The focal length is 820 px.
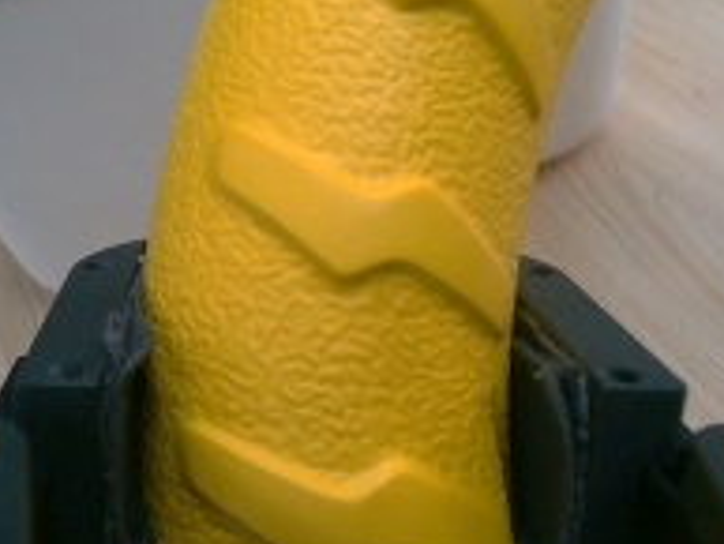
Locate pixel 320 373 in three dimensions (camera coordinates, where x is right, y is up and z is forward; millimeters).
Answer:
(-4, -9, 72)

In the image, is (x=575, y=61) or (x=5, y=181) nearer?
(x=5, y=181)

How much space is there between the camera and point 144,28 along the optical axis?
23.3 cm

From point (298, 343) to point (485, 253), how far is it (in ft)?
0.063

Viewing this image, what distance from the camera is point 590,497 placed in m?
0.078

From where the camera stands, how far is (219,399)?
0.074 meters

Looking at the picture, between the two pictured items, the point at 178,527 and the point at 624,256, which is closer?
the point at 178,527

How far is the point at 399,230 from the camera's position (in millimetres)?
72

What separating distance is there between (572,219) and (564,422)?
251 mm

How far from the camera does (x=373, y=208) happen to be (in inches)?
2.80

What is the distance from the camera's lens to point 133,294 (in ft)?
0.281

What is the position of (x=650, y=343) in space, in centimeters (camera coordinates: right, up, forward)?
(9.3, -2.3, 28.3)

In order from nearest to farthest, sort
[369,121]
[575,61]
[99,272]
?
[369,121], [99,272], [575,61]

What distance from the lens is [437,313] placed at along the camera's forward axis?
74 mm

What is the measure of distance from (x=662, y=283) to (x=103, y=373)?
0.257 metres

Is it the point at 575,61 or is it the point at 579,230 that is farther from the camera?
the point at 579,230

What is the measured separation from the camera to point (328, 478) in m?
0.072

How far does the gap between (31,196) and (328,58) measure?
0.225m

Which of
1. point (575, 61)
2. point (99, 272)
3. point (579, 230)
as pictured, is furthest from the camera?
point (579, 230)

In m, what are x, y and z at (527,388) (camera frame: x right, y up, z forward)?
(0.016, -0.011, 0.083)

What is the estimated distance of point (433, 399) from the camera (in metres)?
0.075
